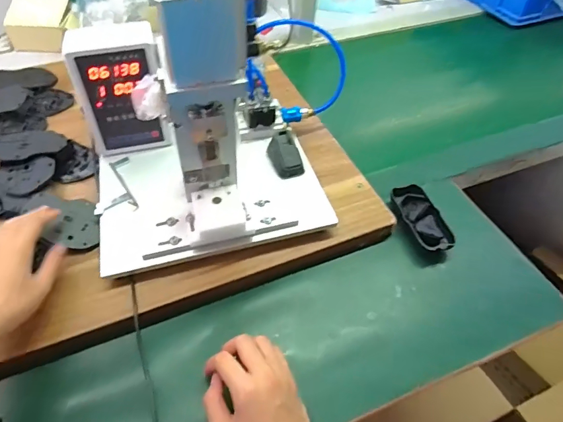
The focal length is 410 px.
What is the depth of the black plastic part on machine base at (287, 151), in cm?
60.7
